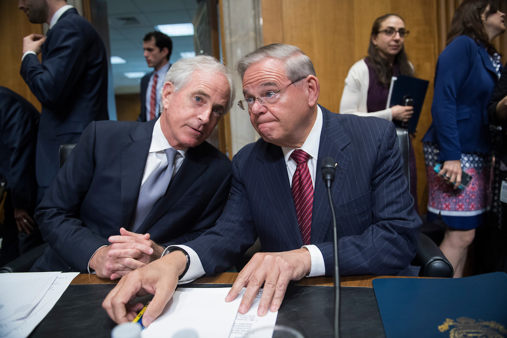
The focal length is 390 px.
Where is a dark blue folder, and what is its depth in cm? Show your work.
Position in the image: (411, 93)
Edges: (407, 76), (414, 132)
Apparent size = sqrt((414 - 407)**2 + (132 - 76)**2) = 56 px
Physical size ~ 21.1 cm
Depth = focal length * physical size / apparent size = 390 * 21.1 / 56 = 146.9 cm
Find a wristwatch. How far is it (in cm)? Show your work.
Position in the image: (187, 259)
Edges: (177, 246), (186, 272)
Apparent size = sqrt((186 - 177)**2 + (272 - 246)**2) = 28 px
Physical size ~ 5.7 cm
Depth = focal length * physical size / apparent size = 390 * 5.7 / 28 = 79.4 cm
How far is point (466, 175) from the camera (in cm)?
135.1
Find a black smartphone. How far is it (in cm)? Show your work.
Position in the image: (463, 176)
Edges: (435, 167), (469, 182)
Apparent size = sqrt((469 - 435)**2 + (182 - 167)**2) = 37 px
Physical size ~ 12.8 cm
Depth = focal length * physical size / apparent size = 390 * 12.8 / 37 = 134.9 cm
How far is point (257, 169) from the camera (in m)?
0.996
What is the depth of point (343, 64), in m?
1.968
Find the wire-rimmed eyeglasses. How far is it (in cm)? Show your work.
Position in the image: (265, 96)
Edges: (240, 107), (306, 77)
Apparent size = sqrt((306 - 240)**2 + (107 - 77)**2) = 72 px
Physical size ~ 17.5 cm
Depth = focal length * physical size / apparent size = 390 * 17.5 / 72 = 94.8 cm
